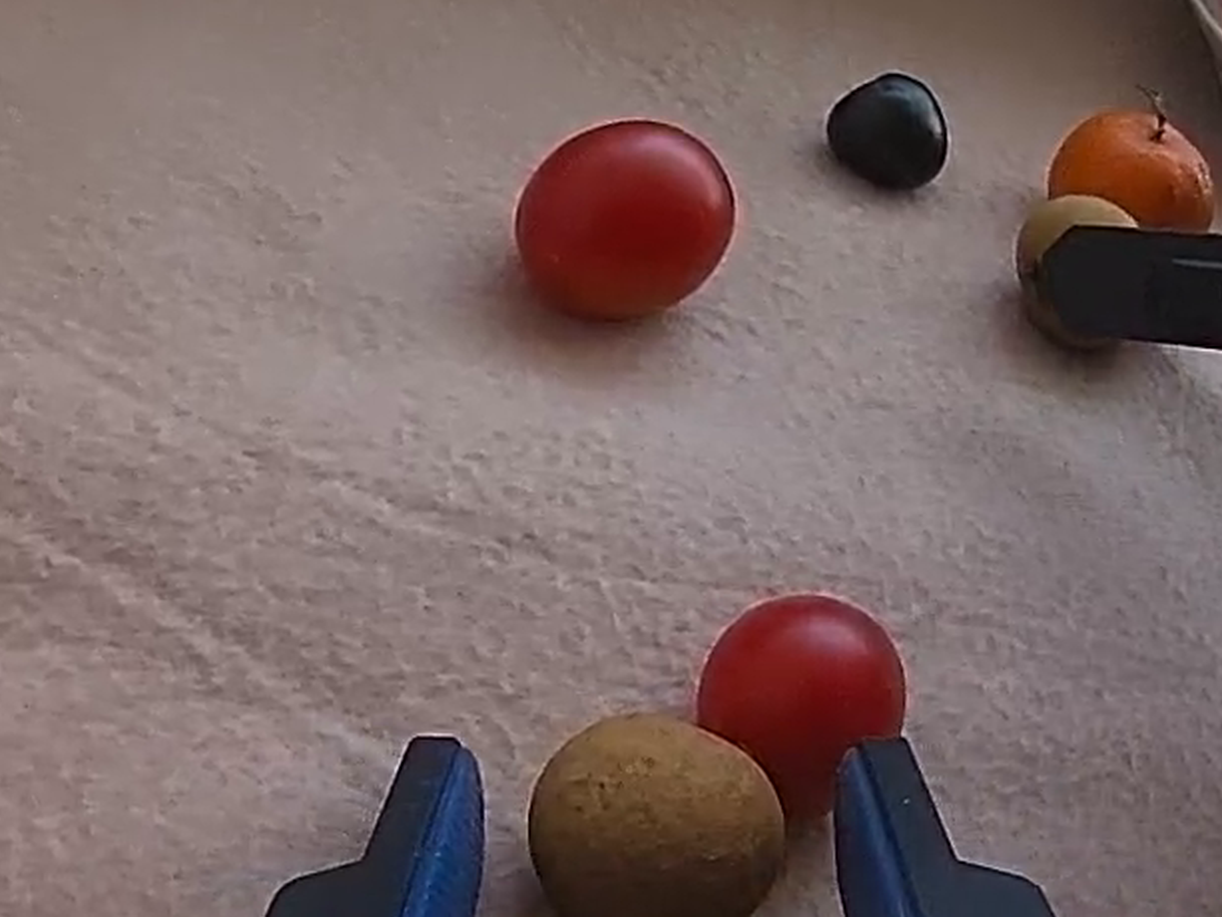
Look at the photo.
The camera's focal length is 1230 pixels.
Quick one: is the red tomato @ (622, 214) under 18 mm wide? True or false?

False.

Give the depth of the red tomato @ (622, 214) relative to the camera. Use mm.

That's 175 mm.

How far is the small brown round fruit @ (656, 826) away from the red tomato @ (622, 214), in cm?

Somewhere around 9 cm.

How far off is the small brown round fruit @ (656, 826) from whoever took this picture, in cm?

Close to 11 cm.

